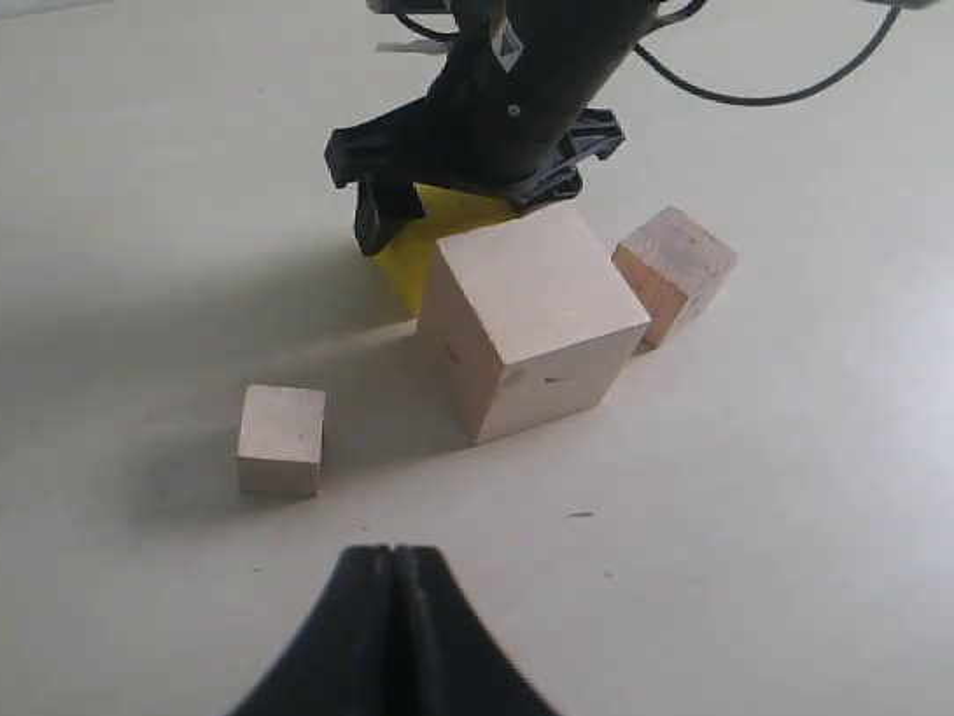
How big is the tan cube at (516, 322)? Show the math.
True span ≈ 10.2 cm
Edges: (435, 349), (627, 287)
Apparent span = √((627 - 435)² + (349 - 287)²) = 202 px
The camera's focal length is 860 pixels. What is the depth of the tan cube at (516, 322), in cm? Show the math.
Depth = focal length · true span / apparent span = 860 · 10.2 / 202 = 43.4 cm
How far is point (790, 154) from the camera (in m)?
0.600
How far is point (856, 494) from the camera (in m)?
0.460
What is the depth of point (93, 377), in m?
0.456
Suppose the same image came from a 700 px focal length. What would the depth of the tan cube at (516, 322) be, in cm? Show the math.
Depth = focal length · true span / apparent span = 700 · 10.2 / 202 = 35.3 cm
